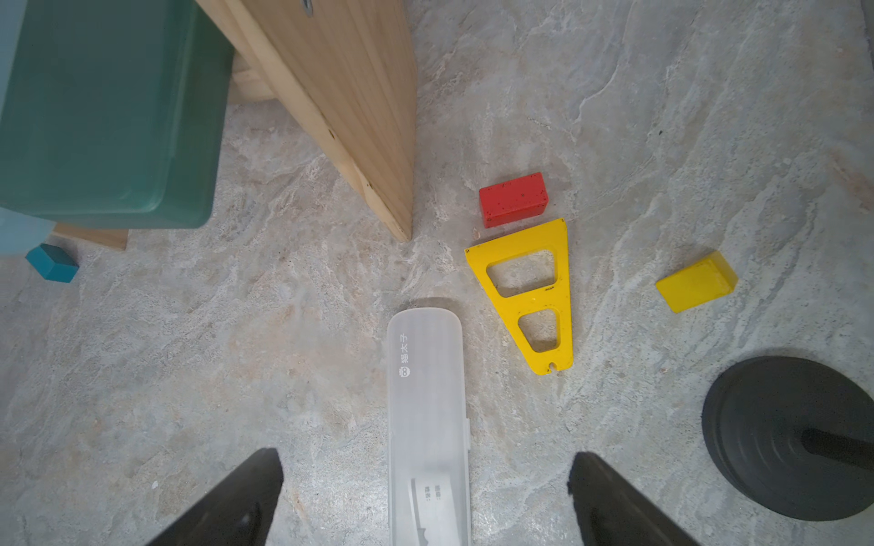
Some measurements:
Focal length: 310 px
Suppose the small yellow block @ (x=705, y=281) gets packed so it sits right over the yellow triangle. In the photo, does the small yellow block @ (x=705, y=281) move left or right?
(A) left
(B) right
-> A
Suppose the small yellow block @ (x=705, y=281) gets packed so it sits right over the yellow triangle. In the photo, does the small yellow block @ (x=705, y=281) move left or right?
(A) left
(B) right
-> A
